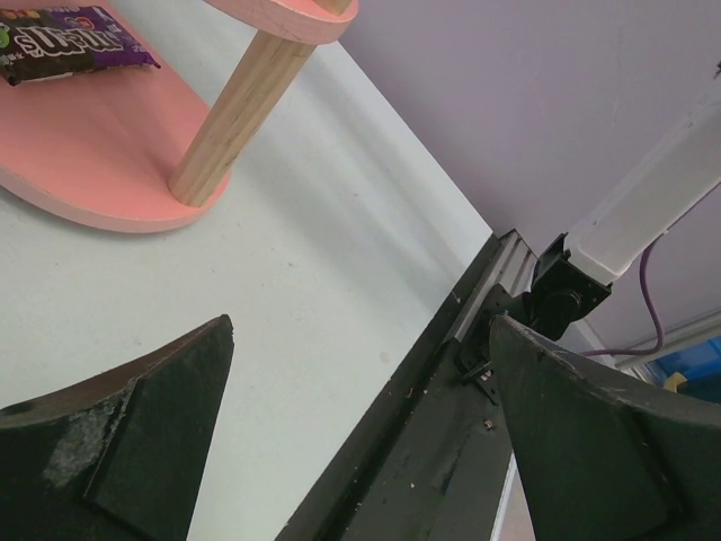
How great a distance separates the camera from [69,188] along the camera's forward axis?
0.856ft

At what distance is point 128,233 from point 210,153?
0.274 ft

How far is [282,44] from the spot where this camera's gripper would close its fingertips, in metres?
0.163

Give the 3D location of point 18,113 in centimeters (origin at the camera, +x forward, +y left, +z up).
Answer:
(26.3, 20.8, 9.7)

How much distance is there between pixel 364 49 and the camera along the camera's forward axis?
30.72 inches

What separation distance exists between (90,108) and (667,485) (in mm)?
359

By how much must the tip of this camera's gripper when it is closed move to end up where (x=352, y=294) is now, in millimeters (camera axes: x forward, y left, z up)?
(276, 10, -2)

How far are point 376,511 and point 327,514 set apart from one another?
40 millimetres

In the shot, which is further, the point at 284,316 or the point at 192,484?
the point at 284,316

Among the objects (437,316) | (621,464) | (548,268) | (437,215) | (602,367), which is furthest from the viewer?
(437,215)

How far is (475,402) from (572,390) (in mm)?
387

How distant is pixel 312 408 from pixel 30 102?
10.78 inches

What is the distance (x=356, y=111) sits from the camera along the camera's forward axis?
64.2 cm

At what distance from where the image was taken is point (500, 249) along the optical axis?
0.729 m

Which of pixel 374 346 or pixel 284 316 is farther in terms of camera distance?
pixel 374 346

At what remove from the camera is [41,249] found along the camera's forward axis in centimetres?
26.0

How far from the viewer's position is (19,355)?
227mm

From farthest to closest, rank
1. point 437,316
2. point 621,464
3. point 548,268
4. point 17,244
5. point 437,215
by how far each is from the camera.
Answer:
point 437,215 > point 437,316 > point 548,268 > point 17,244 > point 621,464

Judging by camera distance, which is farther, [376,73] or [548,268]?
[376,73]

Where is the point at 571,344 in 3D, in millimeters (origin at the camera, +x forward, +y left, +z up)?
(710, -336, -114)

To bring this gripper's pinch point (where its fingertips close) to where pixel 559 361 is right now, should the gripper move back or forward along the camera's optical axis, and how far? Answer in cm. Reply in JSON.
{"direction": "back", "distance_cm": 4.8}

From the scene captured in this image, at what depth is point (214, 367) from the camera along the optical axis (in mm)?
132

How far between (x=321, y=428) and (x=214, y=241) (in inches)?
6.55

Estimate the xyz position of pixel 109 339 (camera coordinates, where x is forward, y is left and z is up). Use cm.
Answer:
(25.9, 15.1, -3.9)

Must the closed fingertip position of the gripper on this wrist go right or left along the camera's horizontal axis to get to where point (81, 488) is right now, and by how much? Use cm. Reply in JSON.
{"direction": "left", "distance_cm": 4.4}

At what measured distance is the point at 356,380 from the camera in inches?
14.66

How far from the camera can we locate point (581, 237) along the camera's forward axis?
42.6cm
